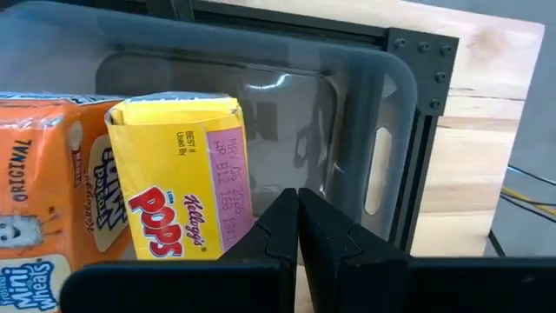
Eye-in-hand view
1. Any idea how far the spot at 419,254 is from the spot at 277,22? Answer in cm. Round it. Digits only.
26
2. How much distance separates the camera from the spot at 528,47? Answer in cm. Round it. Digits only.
26
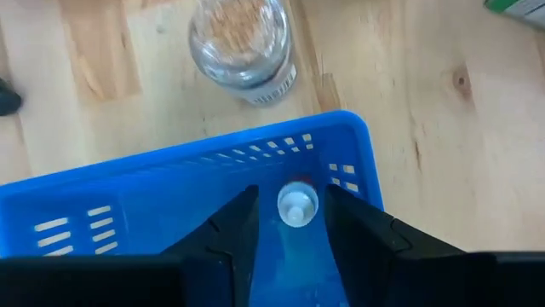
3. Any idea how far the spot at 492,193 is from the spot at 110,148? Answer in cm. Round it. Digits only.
22
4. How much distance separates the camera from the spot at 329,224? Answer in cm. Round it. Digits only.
10
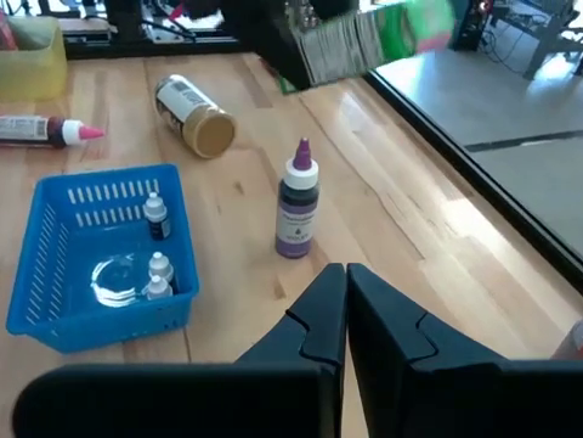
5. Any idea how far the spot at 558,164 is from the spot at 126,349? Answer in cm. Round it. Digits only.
243
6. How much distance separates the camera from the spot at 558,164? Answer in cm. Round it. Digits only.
208
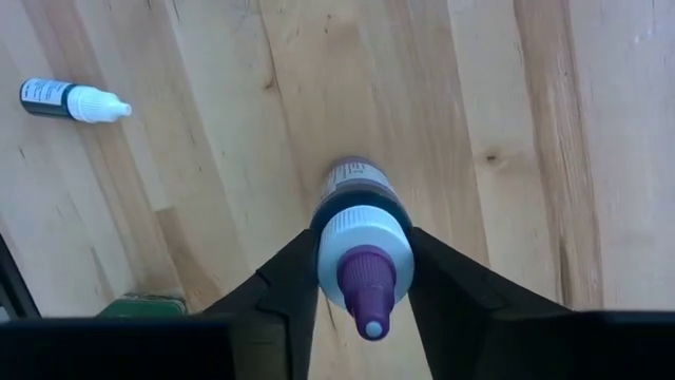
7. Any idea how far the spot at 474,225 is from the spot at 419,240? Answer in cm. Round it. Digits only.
11
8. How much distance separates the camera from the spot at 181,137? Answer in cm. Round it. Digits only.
18
